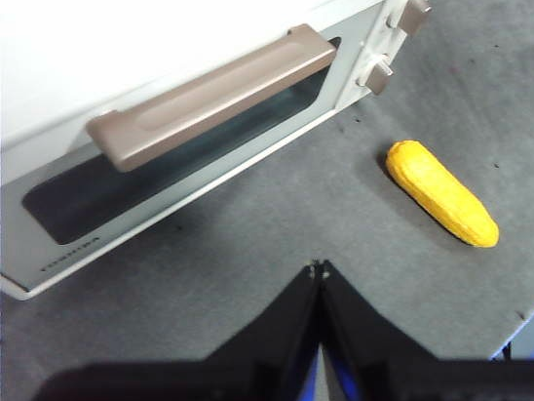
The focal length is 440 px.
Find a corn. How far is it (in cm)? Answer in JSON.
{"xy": [414, 168], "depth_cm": 43.5}
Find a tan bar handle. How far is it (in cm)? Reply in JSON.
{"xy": [134, 136], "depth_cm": 20.2}
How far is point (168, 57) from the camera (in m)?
0.214
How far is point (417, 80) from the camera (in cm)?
52.5
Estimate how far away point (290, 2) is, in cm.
24.7
